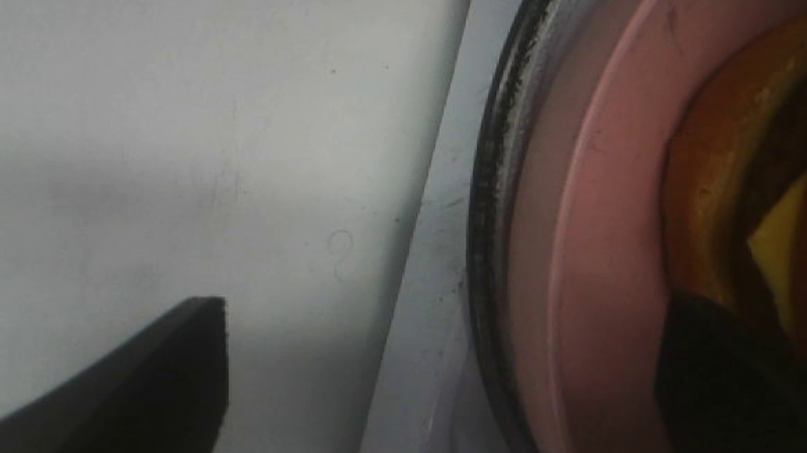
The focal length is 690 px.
An arrow drawn on the photo from the turntable near (x=492, y=237) to the burger near (x=791, y=222) points which way horizontally, right or left?
Answer:
right
One statement says the pink plate near (x=583, y=279) is right of the image centre; another says it is left. Which should be accepted, the first or the second?
Answer:
the first
Suppose the camera faces due south. Is the burger near (x=791, y=222) on the west or east side of the turntable near (x=492, y=237)?
Answer:
west
